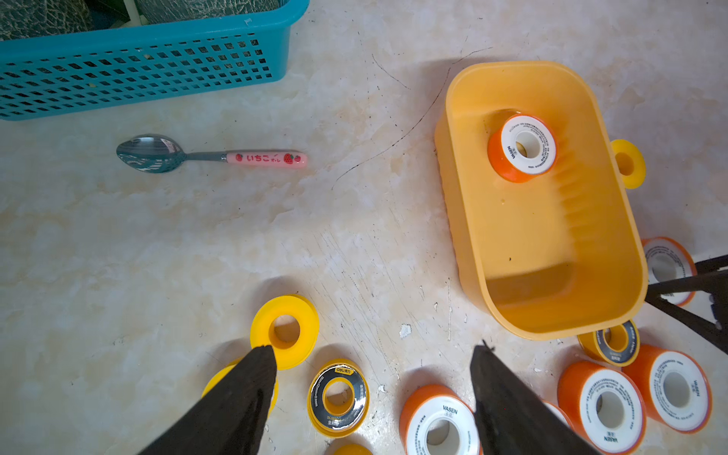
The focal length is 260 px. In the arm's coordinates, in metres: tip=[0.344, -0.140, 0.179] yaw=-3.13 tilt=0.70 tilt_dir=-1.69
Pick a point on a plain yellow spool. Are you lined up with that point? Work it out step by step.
Plain yellow spool: pixel (292, 353)
Spot straight below the gripper: (349, 313)
Gap right in the picture ≈ -0.049 m
Gap up in the picture ≈ -0.027 m
Picture right, in the arm's axes = (cos(yaw), sin(yaw)) = (cos(-3.13), sin(-3.13)) = (-1.000, -0.012)
Picture up, in the arm's axes = (-sin(yaw), cos(yaw)) = (0.012, -1.000)
Move = gap right * picture right + gap up * picture up = -0.049 * (-1.000, -0.012) + (-0.027) * (0.012, -1.000) = (0.049, 0.028) m
Target = tip + move = (0.344, -0.140) + (0.049, 0.028) = (0.393, -0.112) m
Length of the move = sqrt(0.049^2 + 0.028^2) = 0.056 m
Lined up (within 0.02 m)? 0.056 >= 0.02, so no
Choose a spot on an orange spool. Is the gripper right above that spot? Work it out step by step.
Orange spool: pixel (600, 399)
Spot straight below the gripper: (349, 313)
Gap right in the picture ≈ 0.243 m
Gap up in the picture ≈ -0.078 m
Picture right, in the arm's axes = (cos(yaw), sin(yaw)) = (cos(-3.13), sin(-3.13)) = (-1.000, -0.012)
Picture up, in the arm's axes = (-sin(yaw), cos(yaw)) = (0.012, -1.000)
Move = gap right * picture right + gap up * picture up = 0.243 * (-1.000, -0.012) + (-0.078) * (0.012, -1.000) = (-0.244, 0.075) m
Target = tip + move = (0.344, -0.140) + (-0.244, 0.075) = (0.100, -0.065) m
Length of the move = sqrt((-0.244)^2 + 0.075^2) = 0.255 m
Lined up (within 0.02 m)? 0.255 >= 0.02, so no
